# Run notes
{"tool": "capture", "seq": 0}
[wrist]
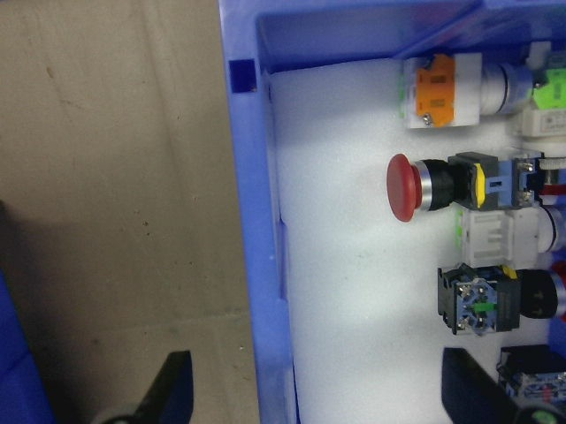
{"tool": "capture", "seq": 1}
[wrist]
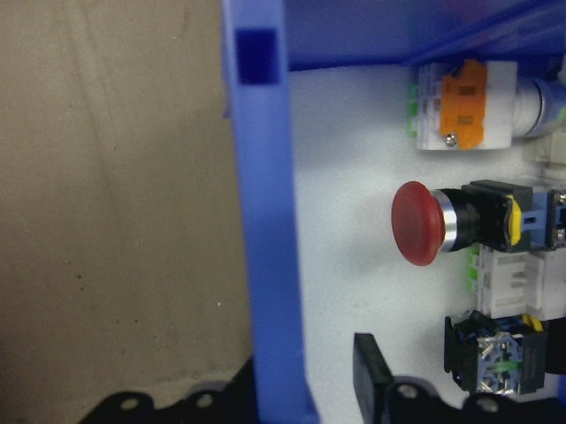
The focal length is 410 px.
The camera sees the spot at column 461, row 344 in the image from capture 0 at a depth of 286 millimeters.
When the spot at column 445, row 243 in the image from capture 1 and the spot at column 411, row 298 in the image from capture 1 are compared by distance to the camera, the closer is the spot at column 445, row 243 in the image from capture 1.
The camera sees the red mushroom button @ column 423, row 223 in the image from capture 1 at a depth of 206 millimeters.
